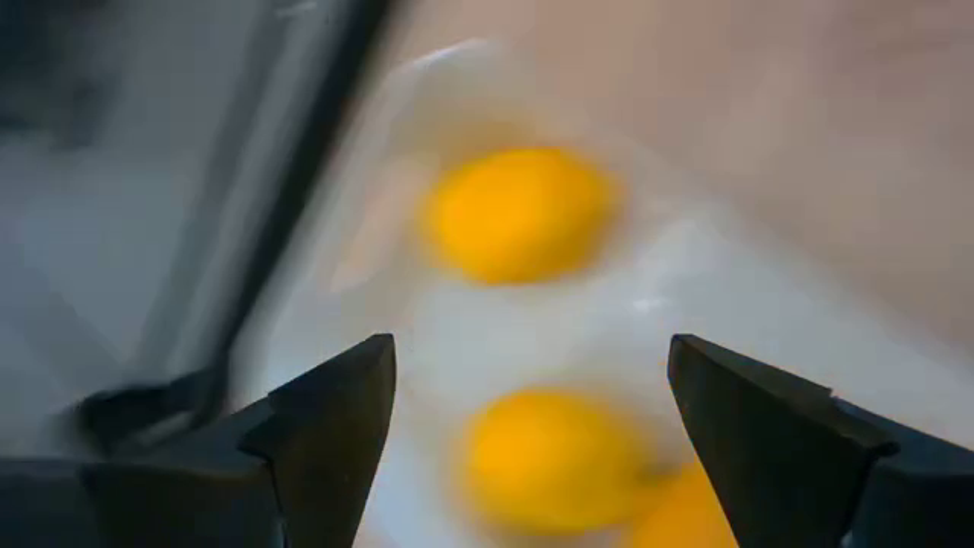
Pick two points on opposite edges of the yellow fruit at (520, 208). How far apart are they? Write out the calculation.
Physical size ≈ 4.4 cm
Edge pixels: (515, 149), (526, 280)
Size in the image = √((526 − 515)² + (280 − 149)²) = 131 px
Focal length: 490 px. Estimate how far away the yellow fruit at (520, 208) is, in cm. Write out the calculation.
Distance = focal length × physical size ÷ size in the image = 490 × 4.4 ÷ 131 = 16.5 cm
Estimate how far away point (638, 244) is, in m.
0.193
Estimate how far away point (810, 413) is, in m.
0.069
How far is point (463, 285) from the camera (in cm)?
22.0
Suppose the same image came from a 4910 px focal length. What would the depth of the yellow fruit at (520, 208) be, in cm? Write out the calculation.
Distance = focal length × physical size ÷ size in the image = 4910 × 4.4 ÷ 131 = 164.9 cm
